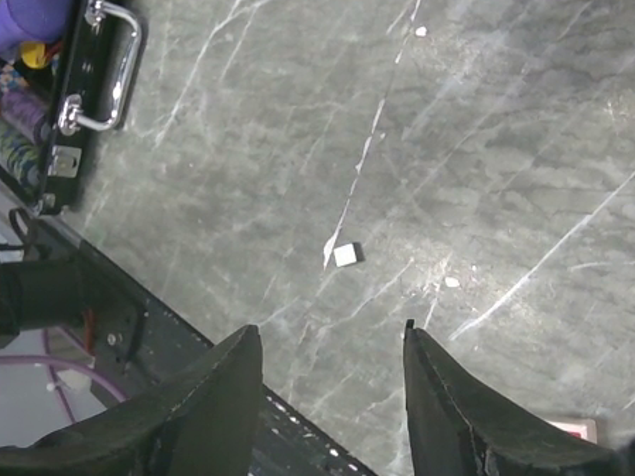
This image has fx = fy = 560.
Depth estimate for the spot at pixel (525, 38), please.
a: 224.2 centimeters
b: 28.0 centimeters
c: 112.0 centimeters
d: 56.0 centimeters
Answer: b
Which is farther from the spot the photo was taken from, the spot at pixel (594, 171) or the spot at pixel (424, 391)?
a: the spot at pixel (424, 391)
b: the spot at pixel (594, 171)
Answer: b
Which of the spot at pixel (135, 194) or the spot at pixel (559, 254) is the shorter distance from the camera?
a: the spot at pixel (135, 194)
b: the spot at pixel (559, 254)
Answer: b
Quick one: depth of the spot at pixel (451, 209)?
a: 69.7 centimeters
b: 30.5 centimeters
c: 20.2 centimeters
d: 46.1 centimeters
Answer: b
distance camera the spot at pixel (465, 122)
a: 58.7 centimeters
b: 30.0 centimeters
Answer: b
